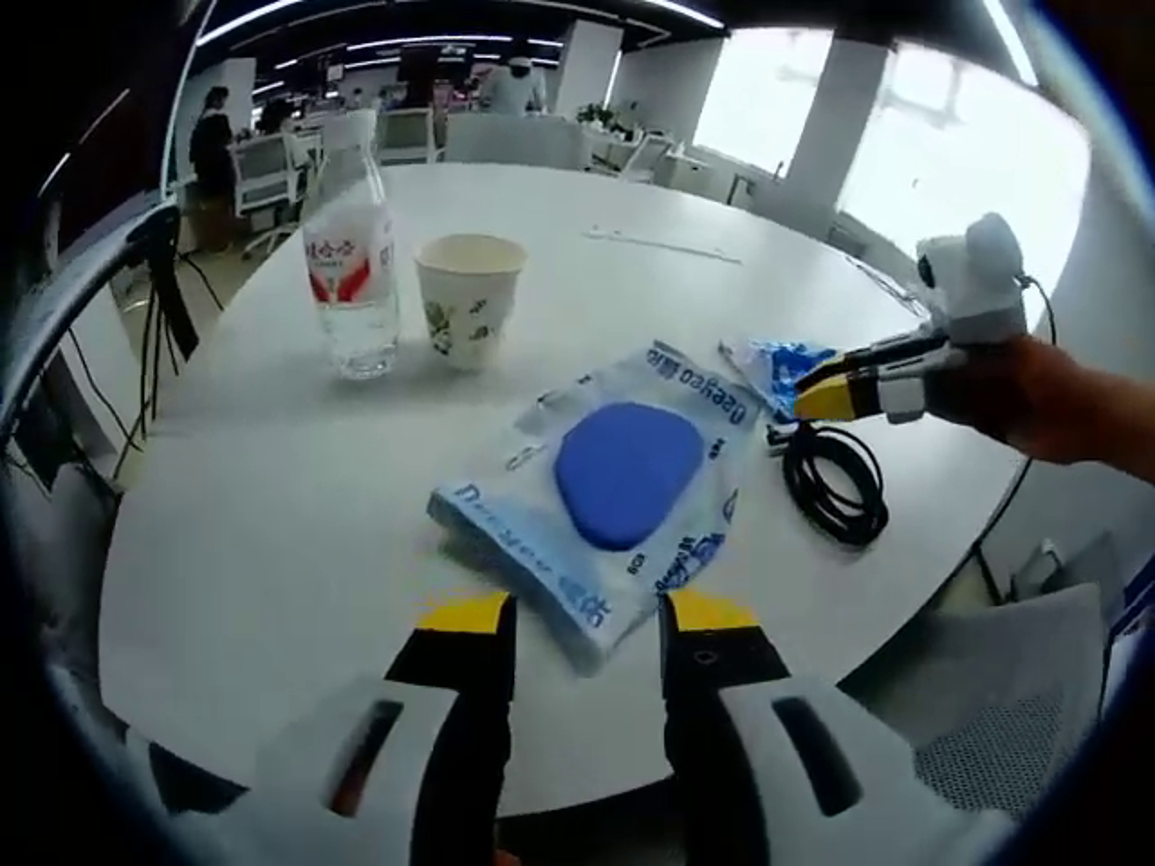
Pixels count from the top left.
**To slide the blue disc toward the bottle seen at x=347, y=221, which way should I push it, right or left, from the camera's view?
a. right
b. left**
b.

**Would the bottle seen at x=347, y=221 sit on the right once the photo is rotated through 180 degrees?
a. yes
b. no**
a.

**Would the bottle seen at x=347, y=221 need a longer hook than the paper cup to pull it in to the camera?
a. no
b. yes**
a.

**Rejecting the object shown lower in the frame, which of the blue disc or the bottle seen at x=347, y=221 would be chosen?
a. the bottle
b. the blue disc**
a.

